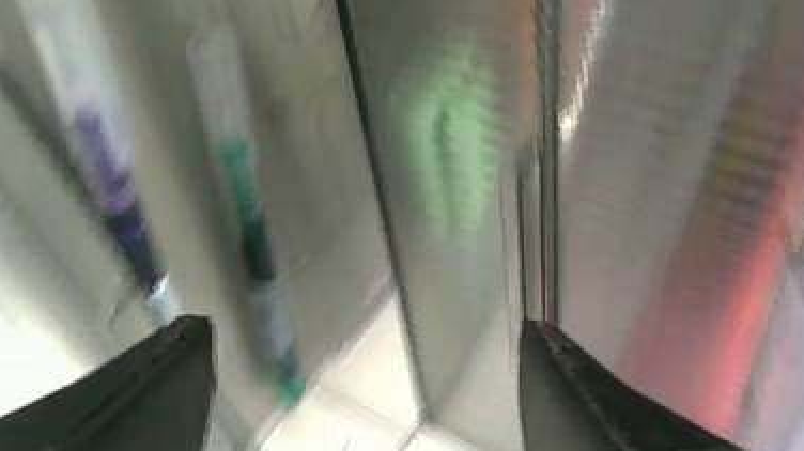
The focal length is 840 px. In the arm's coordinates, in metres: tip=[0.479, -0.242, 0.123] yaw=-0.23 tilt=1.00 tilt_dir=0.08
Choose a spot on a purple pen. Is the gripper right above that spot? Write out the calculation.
Purple pen: at (99, 161)
Spot straight below the gripper: (7, 171)
Error right in the picture ≈ 0.023 m
Error up in the picture ≈ -0.008 m
Picture right, in the arm's axes = (cos(yaw), sin(yaw)) = (cos(-0.23), sin(-0.23)) = (0.974, -0.228)
Picture up, in the arm's axes = (-sin(yaw), cos(yaw)) = (0.228, 0.974)
Move = error right × picture right + error up × picture up = 0.023 × (0.974, -0.228) + (-0.008) × (0.228, 0.974) = (0.021, -0.013) m
Target = tip + move = (0.479, -0.242) + (0.021, -0.013) = (0.500, -0.255) m
Length of the move = √(0.021² + (-0.013)²) = 0.025 m
Lined up (within 0.02 m)? 0.025 ≥ 0.02, so no
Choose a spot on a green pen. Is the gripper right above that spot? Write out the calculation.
Green pen: at (242, 225)
Spot straight below the gripper: (7, 171)
Error right in the picture ≈ 0.062 m
Error up in the picture ≈ -0.047 m
Picture right, in the arm's axes = (cos(yaw), sin(yaw)) = (cos(-0.23), sin(-0.23)) = (0.974, -0.228)
Picture up, in the arm's axes = (-sin(yaw), cos(yaw)) = (0.228, 0.974)
Move = error right × picture right + error up × picture up = 0.062 × (0.974, -0.228) + (-0.047) × (0.228, 0.974) = (0.050, -0.060) m
Target = tip + move = (0.479, -0.242) + (0.050, -0.060) = (0.529, -0.302) m
Length of the move = √(0.050² + (-0.060)²) = 0.078 m
Lined up (within 0.02 m)? 0.078 ≥ 0.02, so no
